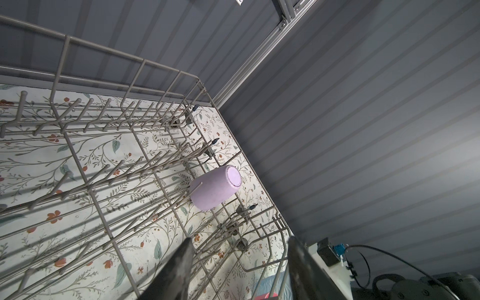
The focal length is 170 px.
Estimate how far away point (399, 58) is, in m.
0.515
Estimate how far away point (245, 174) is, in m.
0.681
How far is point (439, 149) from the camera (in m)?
0.502
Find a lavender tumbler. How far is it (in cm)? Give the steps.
Pixel: (220, 181)
Edges: (191, 200), (239, 173)
Size in the image = √((239 − 191)² + (200 − 173)²) = 55 px
True size ≈ 12.1 cm
Distance = focal length × true size ÷ size in the image = 170 × 12.1 ÷ 55 = 37.4 cm
